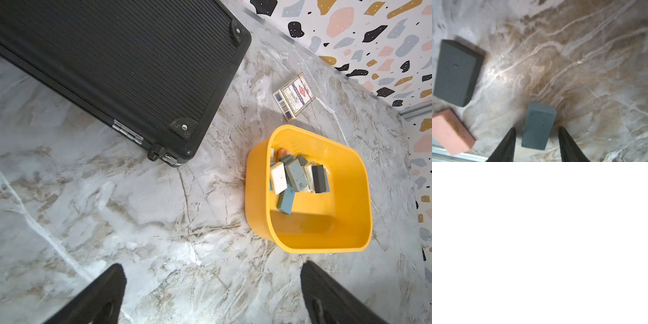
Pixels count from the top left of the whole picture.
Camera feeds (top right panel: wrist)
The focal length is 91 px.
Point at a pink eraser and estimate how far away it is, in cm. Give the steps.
Location: (448, 132)
Edge pixels: (434, 114), (465, 152)
Size in pixels = √((465 - 434)² + (152 - 114)²) = 49 px
Physical size ≈ 4.5 cm
Distance = focal length × physical size / size in pixels = 91 × 4.5 / 49 = 8.4 cm
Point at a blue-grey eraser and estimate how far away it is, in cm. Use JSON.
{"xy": [538, 126], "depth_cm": 8.1}
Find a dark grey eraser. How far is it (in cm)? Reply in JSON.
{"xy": [454, 72], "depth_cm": 6.6}
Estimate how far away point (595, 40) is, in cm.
6.7
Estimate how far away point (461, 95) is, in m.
0.072
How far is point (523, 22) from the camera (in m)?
0.064
